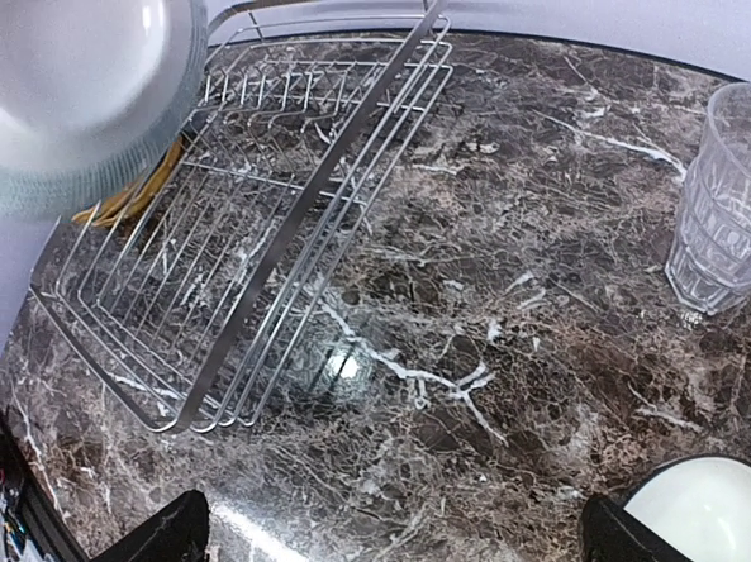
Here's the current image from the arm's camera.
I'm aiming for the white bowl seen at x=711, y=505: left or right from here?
Right, I think.
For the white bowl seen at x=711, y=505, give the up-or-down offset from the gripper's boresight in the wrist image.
A correction of 0.072 meters down.
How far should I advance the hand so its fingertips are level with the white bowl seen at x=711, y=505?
Close to 0.040 meters.
